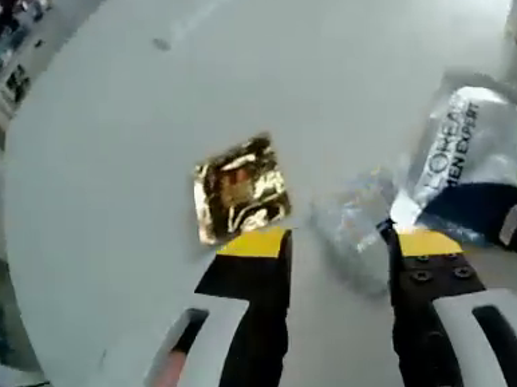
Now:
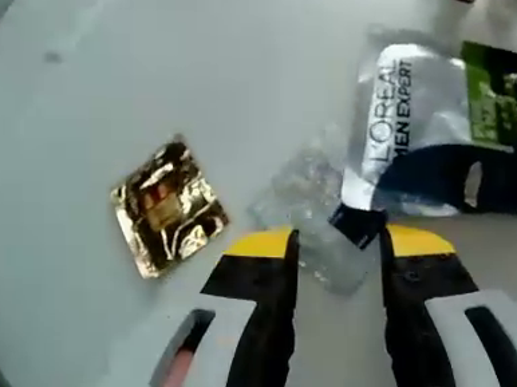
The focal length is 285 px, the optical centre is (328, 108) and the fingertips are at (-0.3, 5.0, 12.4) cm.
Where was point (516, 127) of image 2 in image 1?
out of view
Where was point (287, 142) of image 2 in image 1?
[359, 158]
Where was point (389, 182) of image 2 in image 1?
[434, 208]
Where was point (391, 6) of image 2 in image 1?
[474, 47]
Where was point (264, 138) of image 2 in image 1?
[338, 150]
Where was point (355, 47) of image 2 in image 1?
[432, 85]
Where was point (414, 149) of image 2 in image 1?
[463, 183]
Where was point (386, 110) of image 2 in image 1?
[447, 145]
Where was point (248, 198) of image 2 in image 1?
[312, 196]
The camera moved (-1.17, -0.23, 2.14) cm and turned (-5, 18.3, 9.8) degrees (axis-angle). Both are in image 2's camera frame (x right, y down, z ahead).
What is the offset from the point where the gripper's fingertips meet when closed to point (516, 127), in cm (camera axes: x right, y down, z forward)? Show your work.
Same point in image 1: out of view, so can't triangulate
Estimated depth ≈ 13.8 cm
Right of the camera ≈ 10.8 cm
Down from the camera ≈ 1.1 cm
From the fingertips = (right, down, depth) - fingertips = (10.8, 1.1, 13.8) - (-0.3, 5.0, 12.4) = (11.1, -3.9, 1.4) cm
Between the fingers? no
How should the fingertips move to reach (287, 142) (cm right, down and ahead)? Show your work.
Same point in image 1: (359, 158)
Lens distortion: too large to triangulate
Estimated depth ≈ 14.4 cm
Right of the camera = (x - centre x) * depth / focal length = (287 - 328) * 14.4 / 285 = -2.1 cm
Down from the camera = (y - centre y) * depth / focal length = (142 - 108) * 14.4 / 285 = 1.7 cm
From the fingertips = (right, down, depth) - fingertips = (-2.1, 1.7, 14.4) - (-0.3, 5.0, 12.4) = (-1.8, -3.3, 2.0) cm
Between the fingers? no
